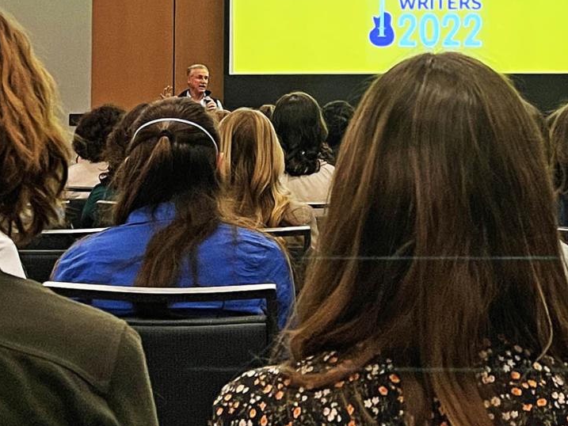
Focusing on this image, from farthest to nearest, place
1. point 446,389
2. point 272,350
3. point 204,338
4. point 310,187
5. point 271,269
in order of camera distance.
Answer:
1. point 310,187
2. point 271,269
3. point 204,338
4. point 272,350
5. point 446,389

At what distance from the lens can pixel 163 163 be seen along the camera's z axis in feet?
8.10

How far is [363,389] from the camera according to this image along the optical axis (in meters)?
1.15

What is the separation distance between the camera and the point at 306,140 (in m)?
4.09

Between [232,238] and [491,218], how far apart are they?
1.30m

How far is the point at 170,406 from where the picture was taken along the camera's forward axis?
211cm

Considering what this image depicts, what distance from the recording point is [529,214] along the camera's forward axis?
1.21 metres

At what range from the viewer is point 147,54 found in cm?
1001

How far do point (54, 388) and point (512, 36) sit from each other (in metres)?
8.56

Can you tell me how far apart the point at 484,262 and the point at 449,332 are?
7 cm

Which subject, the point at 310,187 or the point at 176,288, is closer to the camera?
the point at 176,288

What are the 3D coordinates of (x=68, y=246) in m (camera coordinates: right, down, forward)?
(-0.53, 0.08, 3.45)

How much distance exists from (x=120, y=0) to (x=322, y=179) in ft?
20.8

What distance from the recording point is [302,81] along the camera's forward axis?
9.57 m

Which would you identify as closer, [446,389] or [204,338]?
[446,389]

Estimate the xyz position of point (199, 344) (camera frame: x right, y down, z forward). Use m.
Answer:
(-0.13, 0.20, 2.06)

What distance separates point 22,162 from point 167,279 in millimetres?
1167

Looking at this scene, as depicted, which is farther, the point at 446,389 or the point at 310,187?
the point at 310,187

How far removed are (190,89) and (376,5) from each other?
5.18 feet

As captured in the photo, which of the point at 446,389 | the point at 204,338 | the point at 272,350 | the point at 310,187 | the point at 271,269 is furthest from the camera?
the point at 310,187

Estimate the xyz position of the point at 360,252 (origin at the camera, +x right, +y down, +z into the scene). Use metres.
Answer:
(0.07, 0.04, 1.20)

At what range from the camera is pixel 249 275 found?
2.45 meters

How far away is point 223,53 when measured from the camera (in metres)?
9.81
